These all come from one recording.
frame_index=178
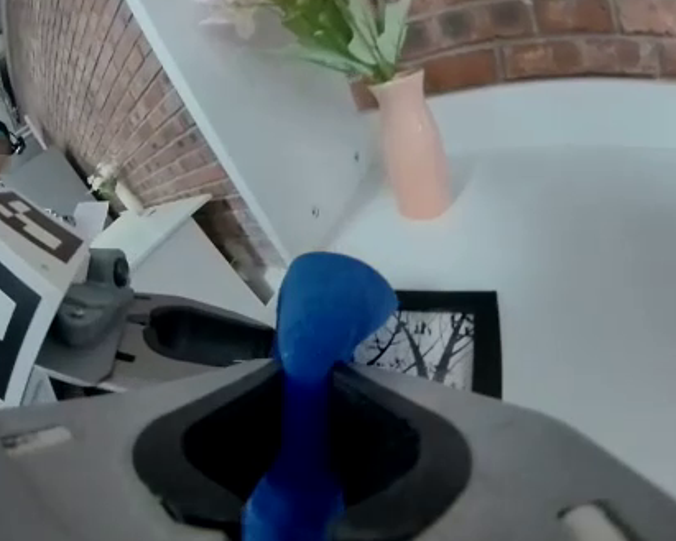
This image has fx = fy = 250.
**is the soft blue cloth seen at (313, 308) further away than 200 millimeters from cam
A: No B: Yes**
A

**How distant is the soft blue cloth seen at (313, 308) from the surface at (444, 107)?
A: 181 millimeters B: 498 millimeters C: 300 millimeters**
C

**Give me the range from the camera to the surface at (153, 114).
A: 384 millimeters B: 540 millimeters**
B

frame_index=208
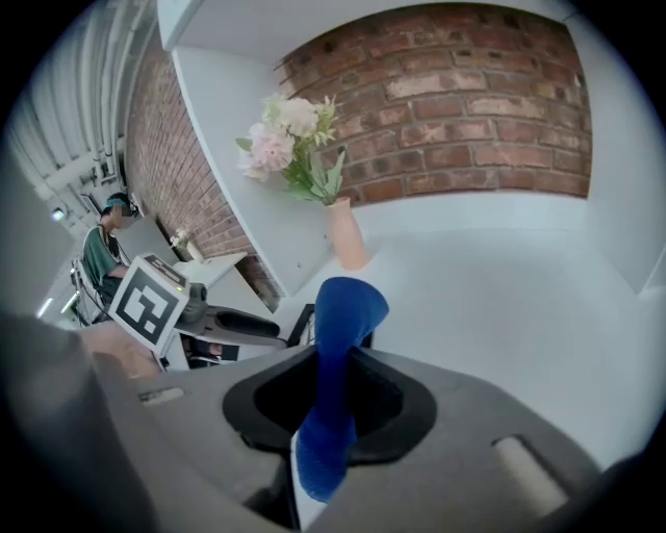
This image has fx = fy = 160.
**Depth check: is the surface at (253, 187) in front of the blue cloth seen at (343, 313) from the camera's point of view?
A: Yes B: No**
B

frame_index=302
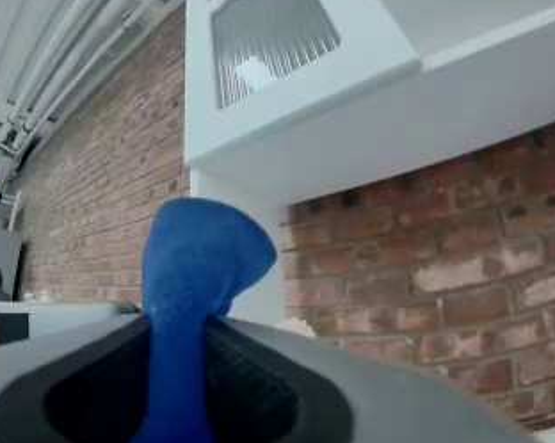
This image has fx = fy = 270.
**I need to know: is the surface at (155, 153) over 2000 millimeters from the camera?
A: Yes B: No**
B

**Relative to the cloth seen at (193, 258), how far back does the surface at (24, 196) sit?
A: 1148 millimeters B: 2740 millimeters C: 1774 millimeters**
C

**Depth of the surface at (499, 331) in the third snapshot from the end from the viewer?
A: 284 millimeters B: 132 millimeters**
B

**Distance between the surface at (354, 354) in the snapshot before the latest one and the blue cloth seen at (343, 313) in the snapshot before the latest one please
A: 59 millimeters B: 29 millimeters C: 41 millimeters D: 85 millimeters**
B

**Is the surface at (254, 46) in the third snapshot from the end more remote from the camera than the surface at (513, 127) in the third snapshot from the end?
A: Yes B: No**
B

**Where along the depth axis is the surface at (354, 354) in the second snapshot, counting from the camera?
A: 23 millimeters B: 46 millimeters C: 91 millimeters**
C

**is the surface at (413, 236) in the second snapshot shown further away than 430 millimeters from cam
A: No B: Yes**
A

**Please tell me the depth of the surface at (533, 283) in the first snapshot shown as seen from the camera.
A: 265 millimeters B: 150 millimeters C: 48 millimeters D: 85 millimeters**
B

